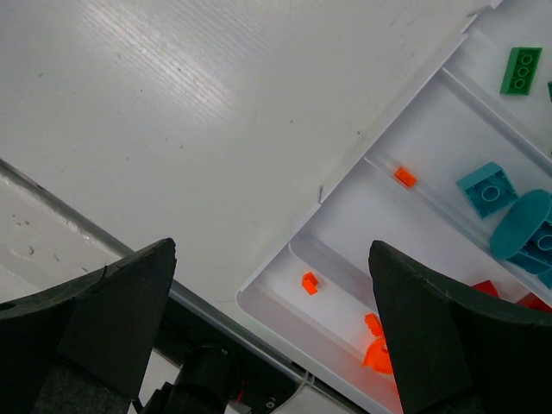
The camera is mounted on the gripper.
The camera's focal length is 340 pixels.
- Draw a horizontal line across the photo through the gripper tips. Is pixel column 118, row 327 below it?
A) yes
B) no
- A
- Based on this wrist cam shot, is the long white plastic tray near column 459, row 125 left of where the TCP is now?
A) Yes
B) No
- B
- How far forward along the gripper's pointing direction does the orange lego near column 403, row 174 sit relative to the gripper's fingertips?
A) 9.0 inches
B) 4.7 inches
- B
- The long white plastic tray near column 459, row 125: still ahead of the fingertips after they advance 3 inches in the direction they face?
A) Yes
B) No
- A
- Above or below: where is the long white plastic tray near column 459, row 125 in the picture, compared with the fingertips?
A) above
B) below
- A
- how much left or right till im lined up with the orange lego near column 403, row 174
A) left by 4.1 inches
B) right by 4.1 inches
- B
